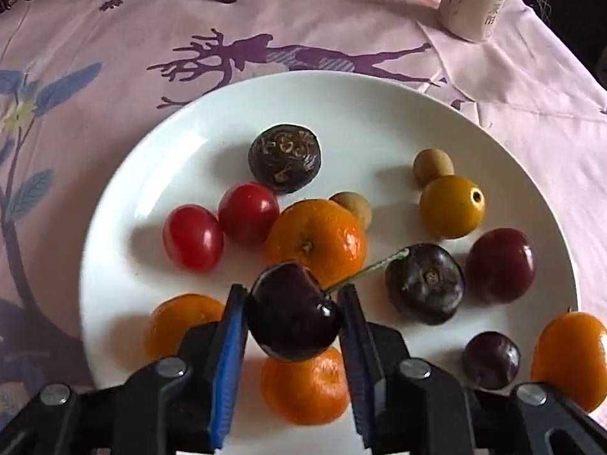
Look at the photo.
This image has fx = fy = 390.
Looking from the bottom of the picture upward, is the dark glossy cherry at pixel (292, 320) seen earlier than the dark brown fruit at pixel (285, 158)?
Yes.
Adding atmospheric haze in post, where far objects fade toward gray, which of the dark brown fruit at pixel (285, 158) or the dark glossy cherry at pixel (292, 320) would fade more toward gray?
The dark brown fruit.
